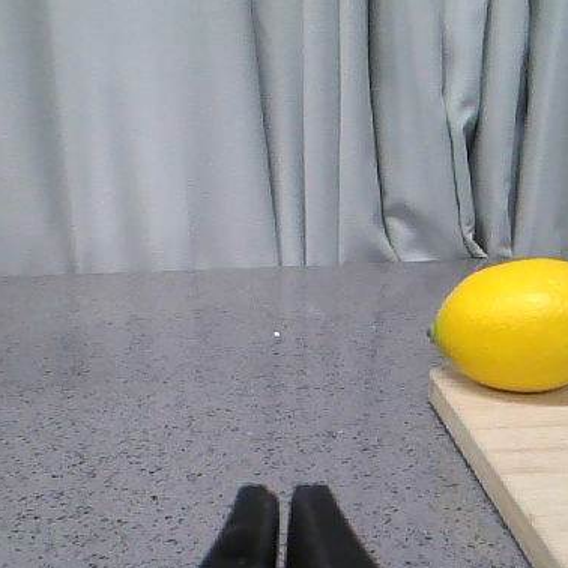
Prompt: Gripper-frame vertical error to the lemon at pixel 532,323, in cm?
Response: Move the gripper 4.7 cm down.

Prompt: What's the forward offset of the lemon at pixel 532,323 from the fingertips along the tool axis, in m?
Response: Approximately 0.224 m.

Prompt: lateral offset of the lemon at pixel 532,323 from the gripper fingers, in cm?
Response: Maybe 11.8 cm right.

